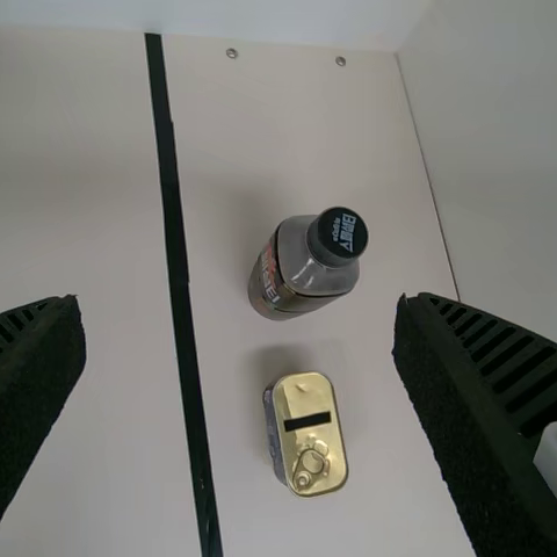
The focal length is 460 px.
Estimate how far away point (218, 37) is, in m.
0.532
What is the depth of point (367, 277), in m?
0.497
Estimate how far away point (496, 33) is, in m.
0.450
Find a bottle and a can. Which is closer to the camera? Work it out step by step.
Bottle: at (306, 267), depth ≈ 33.3 cm
Can: at (303, 429), depth ≈ 38.7 cm
Depths: 33.3 < 38.7
Answer: bottle
